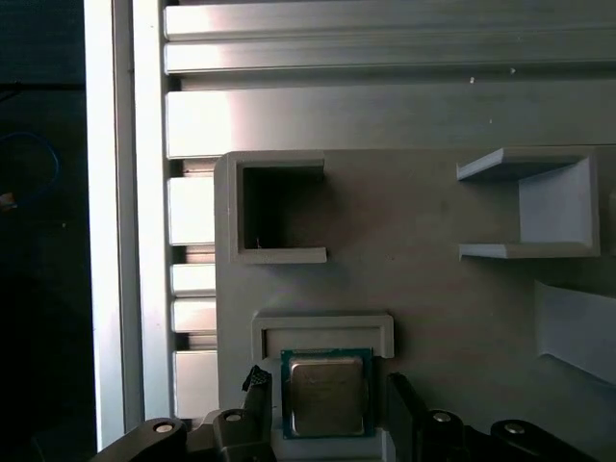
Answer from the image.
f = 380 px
[INFO] the cpu at column 327, row 393 / the ribbed aluminium table at column 385, row 59 distance: 15.0 cm
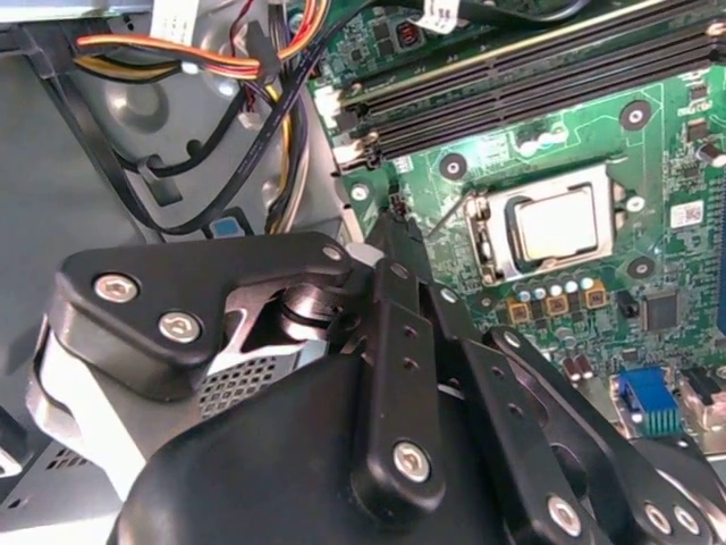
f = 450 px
[INFO] the point at column 377, row 256 / the green motherboard at column 664, row 160 distance: 14.7 cm
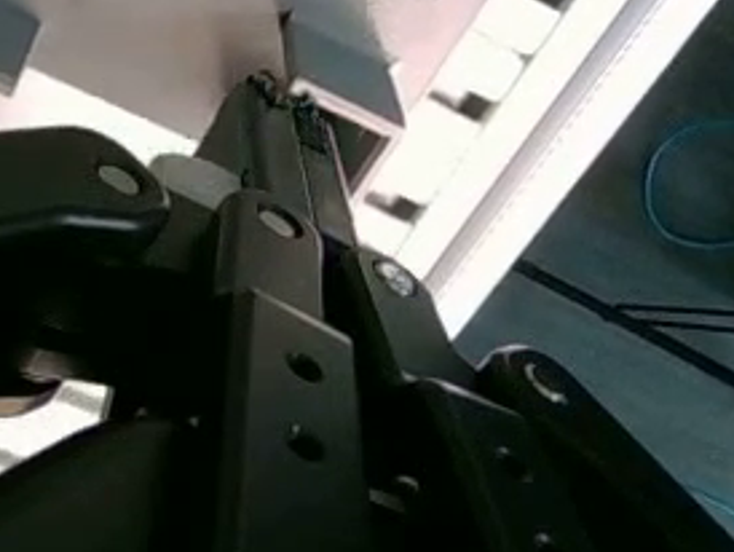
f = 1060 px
[INFO] the point at column 534, row 87 / the point at column 312, row 143 distance: 17.5 cm
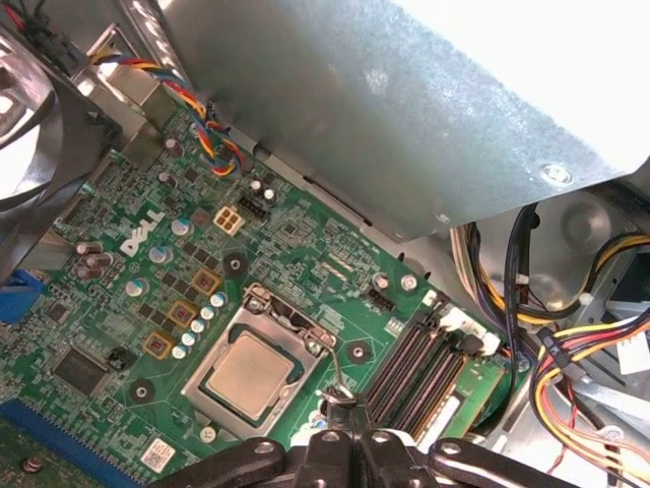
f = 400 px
[INFO] the point at column 179, row 180 / the cpu at column 249, row 371 distance: 10.2 cm
